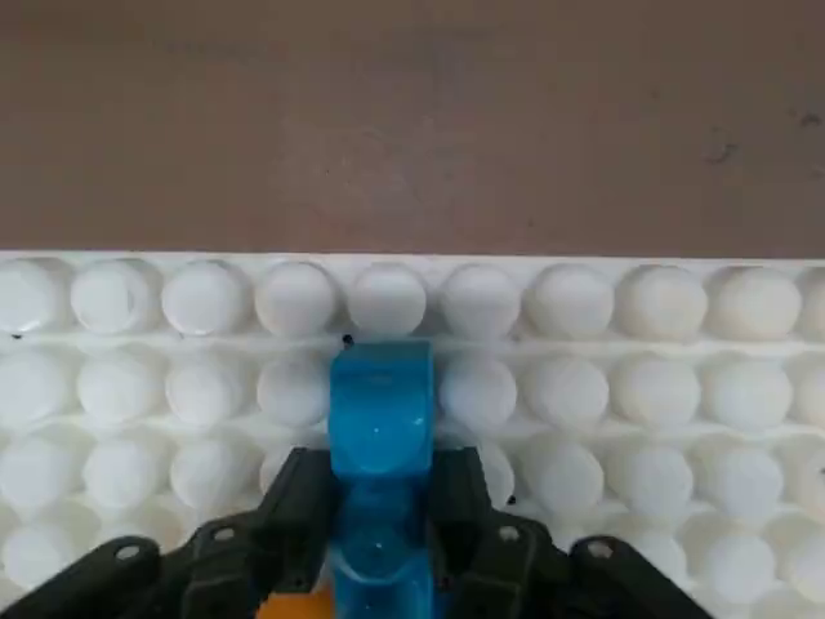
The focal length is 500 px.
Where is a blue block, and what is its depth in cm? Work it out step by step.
Location: (380, 427)
Edge pixels: (338, 480), (428, 479)
Size in pixels = sqrt((428 - 338)^2 + (480 - 479)^2) = 90 px
Physical size: about 2.3 cm
Depth = focal length * physical size / size in pixels = 500 * 2.3 / 90 = 12.8 cm
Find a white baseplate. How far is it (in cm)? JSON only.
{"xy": [619, 388], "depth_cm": 17.4}
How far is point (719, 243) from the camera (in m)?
0.201
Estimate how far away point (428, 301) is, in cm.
17.1
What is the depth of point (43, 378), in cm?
17.3
